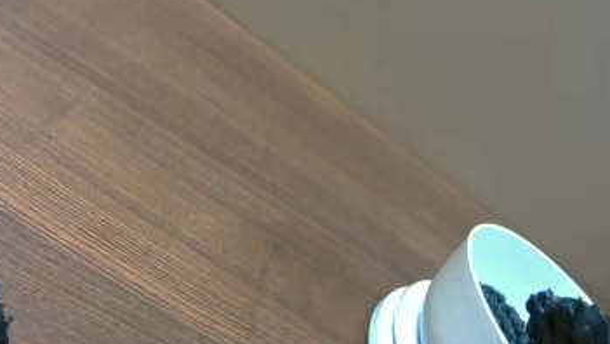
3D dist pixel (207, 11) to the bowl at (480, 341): 0.412 meters
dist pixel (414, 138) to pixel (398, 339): 0.348 meters
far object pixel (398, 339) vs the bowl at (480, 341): pixel (398, 339)
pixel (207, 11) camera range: 0.566 meters
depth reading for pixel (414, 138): 0.668 meters
